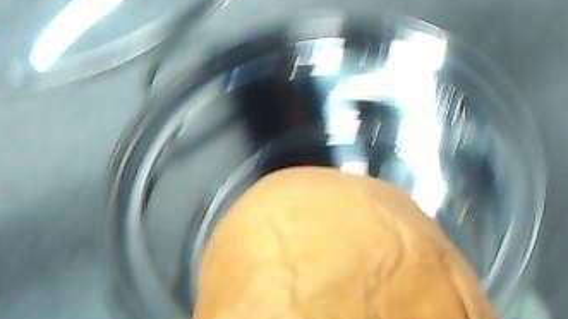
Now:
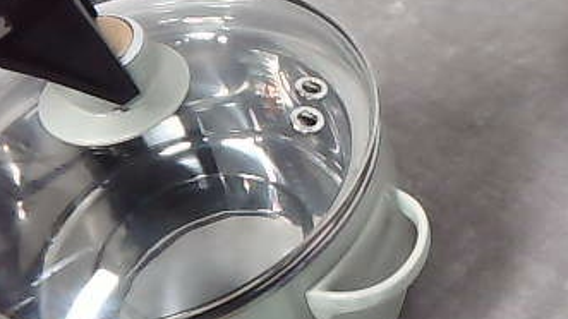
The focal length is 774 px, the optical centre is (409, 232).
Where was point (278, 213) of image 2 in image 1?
hidden
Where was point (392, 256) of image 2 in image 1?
out of view
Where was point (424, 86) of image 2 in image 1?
out of view
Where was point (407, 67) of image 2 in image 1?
out of view
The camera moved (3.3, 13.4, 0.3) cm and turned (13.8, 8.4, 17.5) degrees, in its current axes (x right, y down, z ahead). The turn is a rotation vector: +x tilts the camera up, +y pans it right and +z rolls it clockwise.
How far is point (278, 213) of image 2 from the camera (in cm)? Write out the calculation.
In image 1: hidden, so can't triangulate
Depth ≈ 50.3 cm
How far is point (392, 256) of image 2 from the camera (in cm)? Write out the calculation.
In image 1: out of view, so can't triangulate
Depth ≈ 38.5 cm
